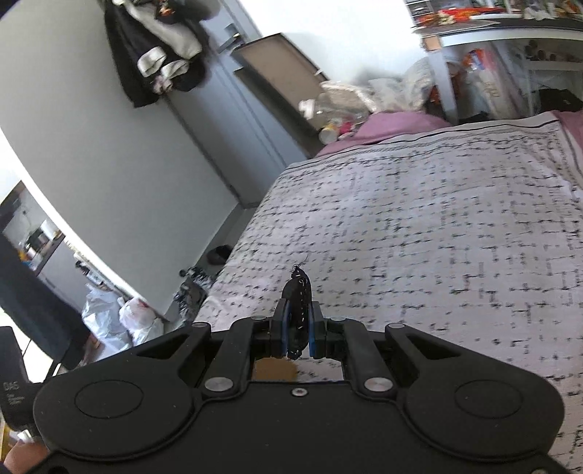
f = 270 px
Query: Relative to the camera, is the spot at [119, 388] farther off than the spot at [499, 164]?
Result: no
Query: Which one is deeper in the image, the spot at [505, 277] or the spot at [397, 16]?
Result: spot at [397, 16]
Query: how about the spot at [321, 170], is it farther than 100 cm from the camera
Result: no
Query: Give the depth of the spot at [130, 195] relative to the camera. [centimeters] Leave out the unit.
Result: 119.6
